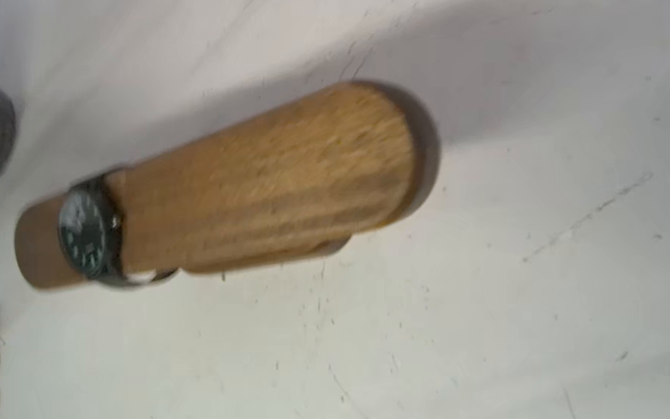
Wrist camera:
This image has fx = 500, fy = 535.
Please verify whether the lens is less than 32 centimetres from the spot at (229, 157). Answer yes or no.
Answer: Yes.
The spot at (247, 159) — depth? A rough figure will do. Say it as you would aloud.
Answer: Nineteen centimetres.
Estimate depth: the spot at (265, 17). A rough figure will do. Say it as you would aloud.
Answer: Thirty-one centimetres.
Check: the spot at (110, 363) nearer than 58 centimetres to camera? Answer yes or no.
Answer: Yes.
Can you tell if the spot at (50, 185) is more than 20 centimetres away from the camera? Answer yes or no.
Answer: Yes.
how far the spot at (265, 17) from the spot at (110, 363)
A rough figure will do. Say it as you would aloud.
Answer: Twenty-five centimetres.
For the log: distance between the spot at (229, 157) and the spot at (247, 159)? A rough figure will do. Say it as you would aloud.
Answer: One centimetre.
